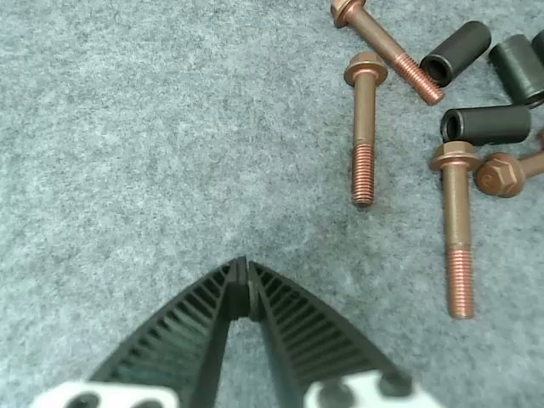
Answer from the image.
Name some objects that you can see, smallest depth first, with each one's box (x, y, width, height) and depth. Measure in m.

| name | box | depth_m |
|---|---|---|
| copper flange bolt | [476, 151, 68, 47] | 0.163 |
| copper flange bolt | [429, 141, 51, 178] | 0.167 |
| black metal sleeve | [440, 105, 91, 40] | 0.172 |
| copper flange bolt | [344, 52, 44, 156] | 0.184 |
| black metal sleeve | [489, 34, 55, 74] | 0.187 |
| black metal sleeve | [421, 21, 70, 66] | 0.188 |
| copper flange bolt | [331, 0, 113, 105] | 0.198 |

